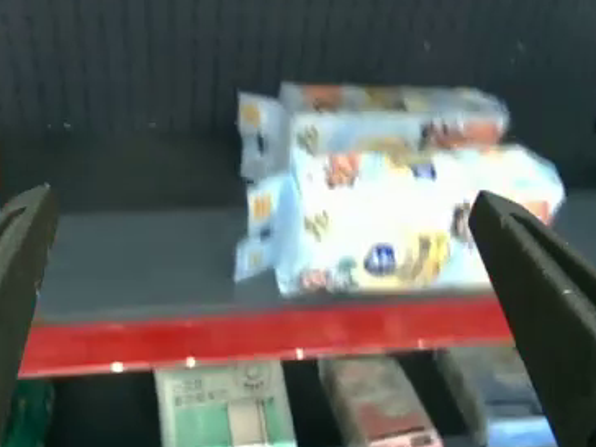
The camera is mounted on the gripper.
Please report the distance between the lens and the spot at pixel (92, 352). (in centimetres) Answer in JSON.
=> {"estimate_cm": 39.2}
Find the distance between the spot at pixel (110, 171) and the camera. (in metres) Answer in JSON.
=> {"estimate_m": 0.542}
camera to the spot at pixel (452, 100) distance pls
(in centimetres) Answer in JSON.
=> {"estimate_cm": 53.5}
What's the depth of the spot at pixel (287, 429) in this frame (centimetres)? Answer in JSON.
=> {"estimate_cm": 69.3}
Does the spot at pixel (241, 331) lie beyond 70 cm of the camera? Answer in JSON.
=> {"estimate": false}
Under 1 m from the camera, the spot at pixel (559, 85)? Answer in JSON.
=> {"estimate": true}
